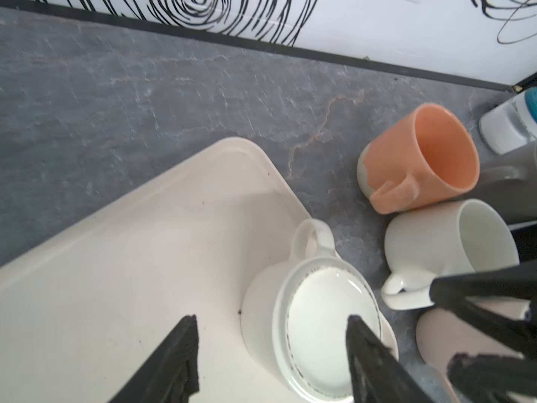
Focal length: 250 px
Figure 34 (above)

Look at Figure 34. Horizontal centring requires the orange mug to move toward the left.
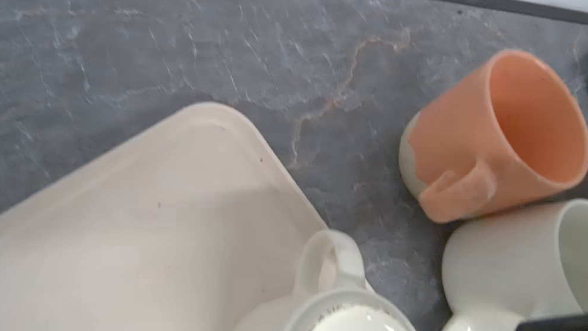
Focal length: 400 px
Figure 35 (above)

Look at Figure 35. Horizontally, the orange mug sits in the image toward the right.
